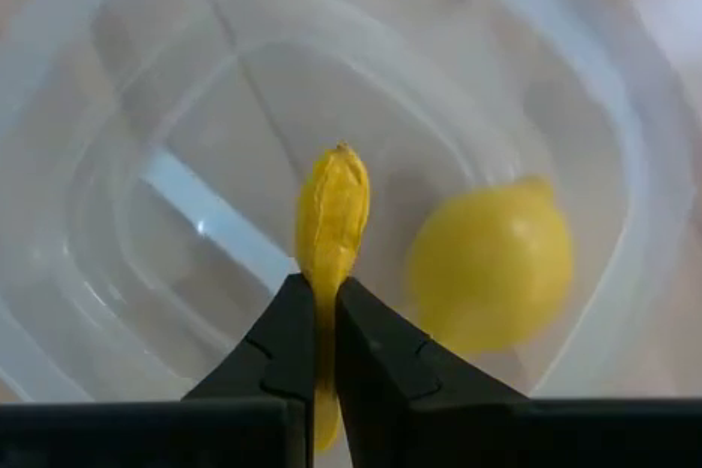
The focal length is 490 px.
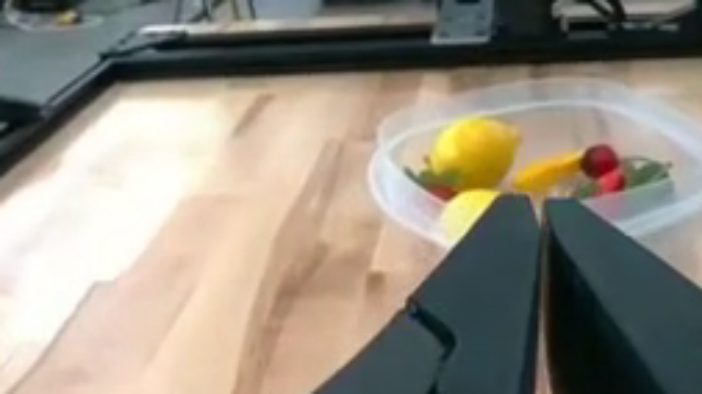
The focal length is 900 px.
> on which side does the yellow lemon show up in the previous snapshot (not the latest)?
right
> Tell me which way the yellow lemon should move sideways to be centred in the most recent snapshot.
left
